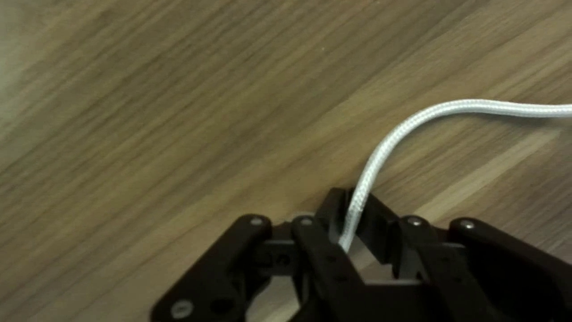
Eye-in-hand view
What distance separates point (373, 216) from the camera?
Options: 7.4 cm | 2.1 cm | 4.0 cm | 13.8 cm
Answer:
13.8 cm
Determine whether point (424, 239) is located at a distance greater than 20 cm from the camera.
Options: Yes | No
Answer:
No
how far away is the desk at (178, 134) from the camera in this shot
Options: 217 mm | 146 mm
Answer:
146 mm
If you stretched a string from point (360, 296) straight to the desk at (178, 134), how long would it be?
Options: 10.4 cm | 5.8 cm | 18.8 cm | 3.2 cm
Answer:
10.4 cm
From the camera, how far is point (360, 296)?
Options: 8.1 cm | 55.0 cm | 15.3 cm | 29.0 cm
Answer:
8.1 cm
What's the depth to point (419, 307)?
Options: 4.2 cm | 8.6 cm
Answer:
8.6 cm
